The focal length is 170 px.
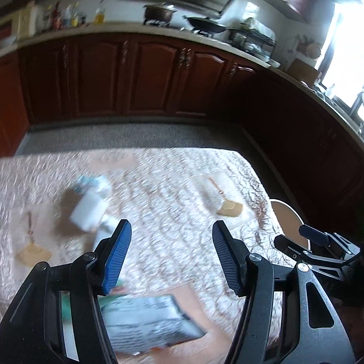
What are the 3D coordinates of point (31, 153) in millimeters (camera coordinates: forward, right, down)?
(868, -1061, -206)

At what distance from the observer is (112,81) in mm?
987

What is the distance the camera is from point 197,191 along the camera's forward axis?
355mm

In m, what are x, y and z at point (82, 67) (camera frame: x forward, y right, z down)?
(0.818, -0.643, -0.768)

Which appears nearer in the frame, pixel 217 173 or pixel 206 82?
pixel 217 173

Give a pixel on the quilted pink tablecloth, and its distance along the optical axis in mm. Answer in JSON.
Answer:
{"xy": [173, 179], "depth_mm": 358}

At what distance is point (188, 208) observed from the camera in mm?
323

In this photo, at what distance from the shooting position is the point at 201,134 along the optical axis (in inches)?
58.75

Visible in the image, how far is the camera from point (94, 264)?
6.8cm

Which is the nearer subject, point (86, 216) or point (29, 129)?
point (86, 216)

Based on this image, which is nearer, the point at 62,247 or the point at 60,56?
the point at 62,247

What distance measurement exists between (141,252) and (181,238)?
0.236ft

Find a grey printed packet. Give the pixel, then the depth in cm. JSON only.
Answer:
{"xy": [145, 316], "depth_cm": 15.4}

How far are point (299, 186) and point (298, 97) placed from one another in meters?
0.714

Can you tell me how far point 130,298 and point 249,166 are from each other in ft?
1.374

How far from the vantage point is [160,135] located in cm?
133.5

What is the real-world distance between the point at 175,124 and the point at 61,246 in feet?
4.694

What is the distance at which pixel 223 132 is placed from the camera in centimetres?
162.0

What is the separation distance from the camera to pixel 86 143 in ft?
3.526
